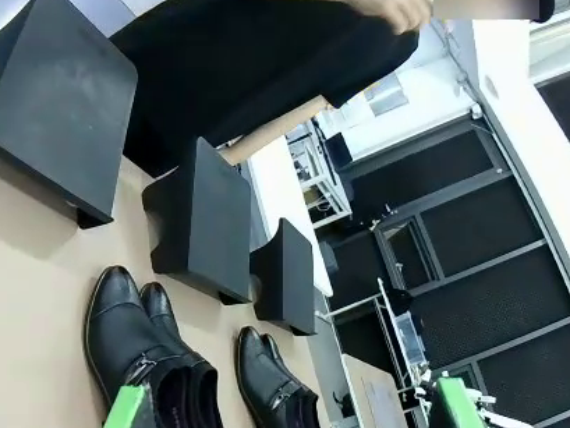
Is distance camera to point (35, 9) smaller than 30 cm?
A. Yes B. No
B
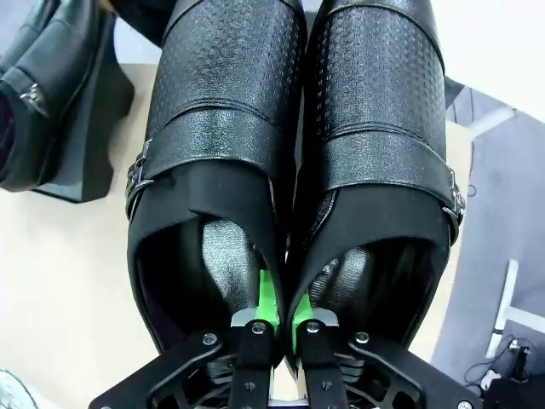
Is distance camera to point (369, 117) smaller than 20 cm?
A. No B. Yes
B
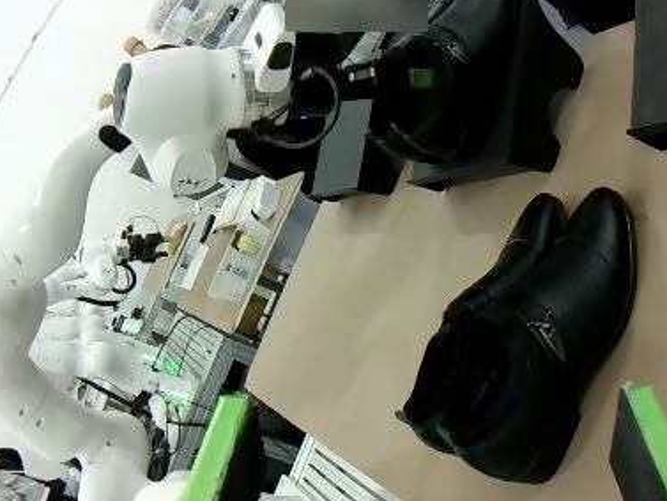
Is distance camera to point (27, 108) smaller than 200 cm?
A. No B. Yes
A
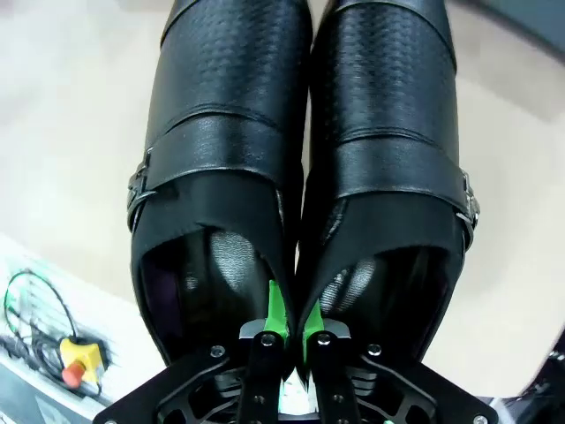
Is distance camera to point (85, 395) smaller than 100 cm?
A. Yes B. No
A
